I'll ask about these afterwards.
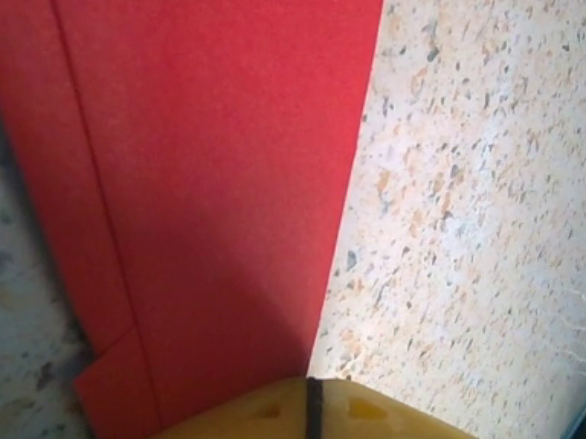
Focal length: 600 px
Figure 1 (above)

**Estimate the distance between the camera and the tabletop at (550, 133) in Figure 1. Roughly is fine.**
Roughly 15 cm

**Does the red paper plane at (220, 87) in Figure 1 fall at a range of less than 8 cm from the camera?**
Yep

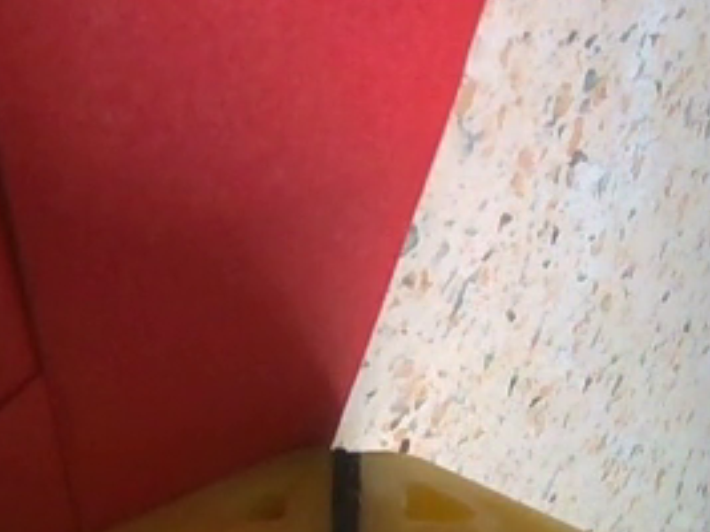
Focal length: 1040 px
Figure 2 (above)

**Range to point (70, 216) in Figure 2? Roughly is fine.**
Roughly 6 cm

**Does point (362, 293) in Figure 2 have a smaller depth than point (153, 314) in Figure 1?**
Nope

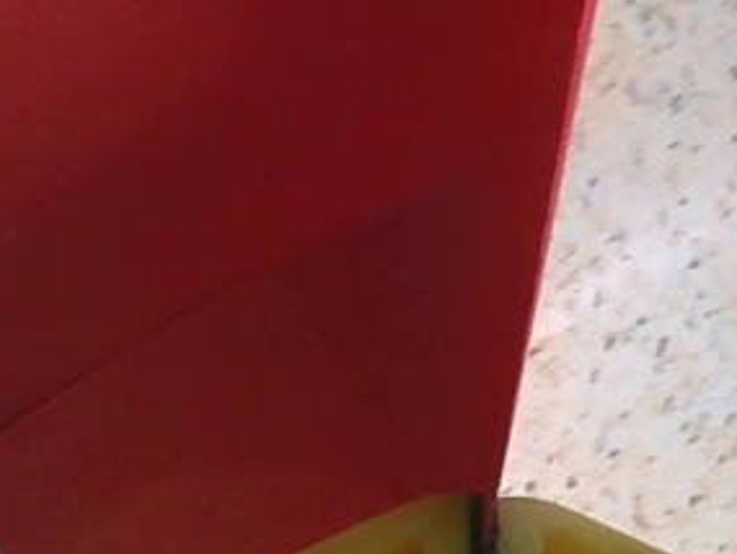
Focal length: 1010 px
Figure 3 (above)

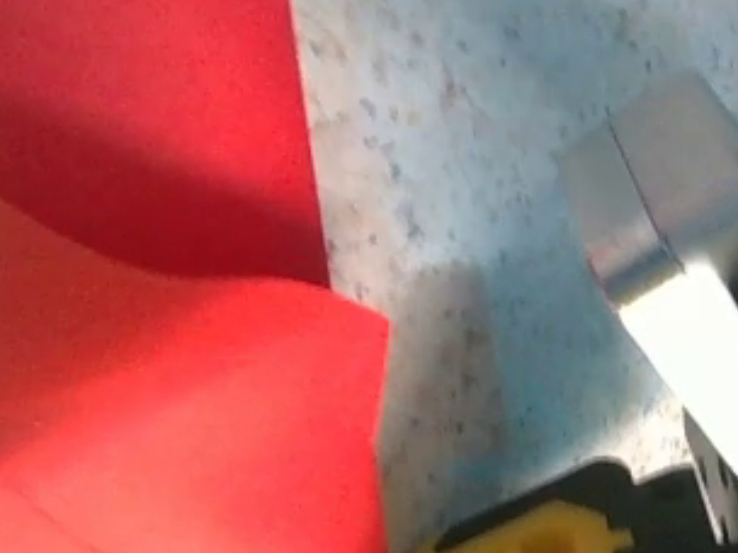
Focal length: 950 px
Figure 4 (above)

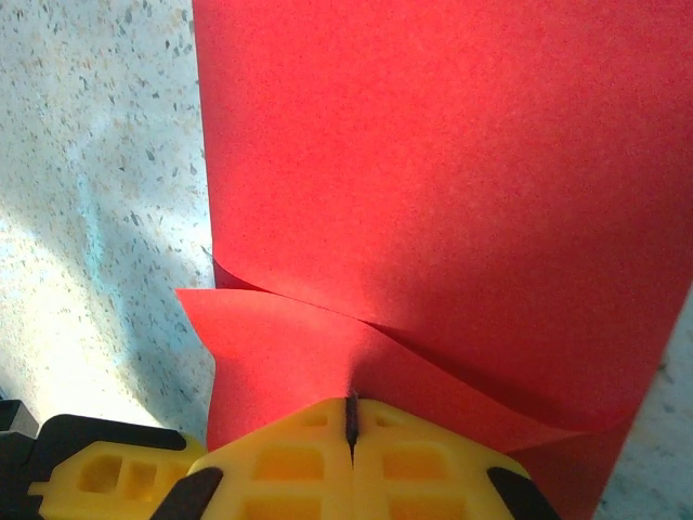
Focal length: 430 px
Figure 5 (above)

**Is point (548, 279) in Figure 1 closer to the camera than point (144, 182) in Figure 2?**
Nope

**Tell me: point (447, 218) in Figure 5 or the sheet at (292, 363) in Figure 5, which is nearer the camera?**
Point (447, 218) in Figure 5

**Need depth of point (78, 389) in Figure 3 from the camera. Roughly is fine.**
Roughly 11 cm

